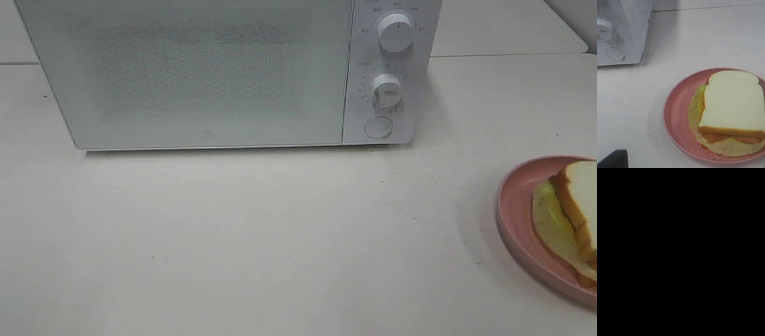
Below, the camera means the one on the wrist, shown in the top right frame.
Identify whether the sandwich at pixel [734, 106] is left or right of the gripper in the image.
right
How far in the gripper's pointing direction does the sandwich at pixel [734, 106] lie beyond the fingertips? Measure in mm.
264
